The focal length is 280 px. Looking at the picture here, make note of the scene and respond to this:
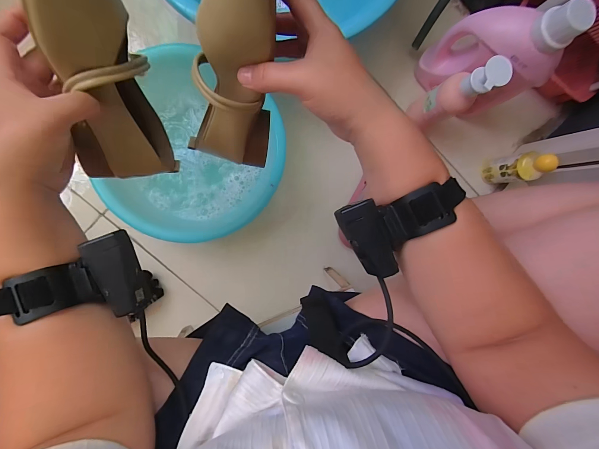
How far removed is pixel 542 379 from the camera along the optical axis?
0.586ft

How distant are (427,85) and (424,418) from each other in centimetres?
61.8

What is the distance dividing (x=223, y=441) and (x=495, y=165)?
693 millimetres

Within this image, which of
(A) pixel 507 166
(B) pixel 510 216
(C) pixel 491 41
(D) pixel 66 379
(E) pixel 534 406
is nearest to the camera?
(E) pixel 534 406

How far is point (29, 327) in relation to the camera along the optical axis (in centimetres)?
20.8

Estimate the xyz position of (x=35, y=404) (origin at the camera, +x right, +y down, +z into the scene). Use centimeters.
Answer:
(-18.4, 12.5, 19.5)

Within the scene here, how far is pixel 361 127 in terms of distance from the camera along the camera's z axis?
22.8 centimetres

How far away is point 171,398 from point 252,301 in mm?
318

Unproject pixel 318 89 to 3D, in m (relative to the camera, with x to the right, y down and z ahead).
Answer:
(0.015, -0.106, 0.219)

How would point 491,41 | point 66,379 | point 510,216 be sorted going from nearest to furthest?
1. point 66,379
2. point 510,216
3. point 491,41

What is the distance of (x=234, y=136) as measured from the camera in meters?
0.31

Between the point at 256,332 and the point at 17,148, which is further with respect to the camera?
the point at 256,332

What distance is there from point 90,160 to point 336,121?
26.7 centimetres

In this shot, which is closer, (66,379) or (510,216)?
(66,379)

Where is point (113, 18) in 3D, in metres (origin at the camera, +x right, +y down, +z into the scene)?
(-0.141, -0.157, 0.212)

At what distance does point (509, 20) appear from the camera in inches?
16.81

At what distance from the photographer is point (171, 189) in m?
0.54

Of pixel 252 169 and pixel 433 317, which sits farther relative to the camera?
pixel 252 169

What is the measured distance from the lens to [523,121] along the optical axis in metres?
0.64

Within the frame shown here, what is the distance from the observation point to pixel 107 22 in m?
0.21

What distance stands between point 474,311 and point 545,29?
44.4 centimetres

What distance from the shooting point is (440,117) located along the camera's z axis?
523 mm

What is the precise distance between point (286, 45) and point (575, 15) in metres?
0.41
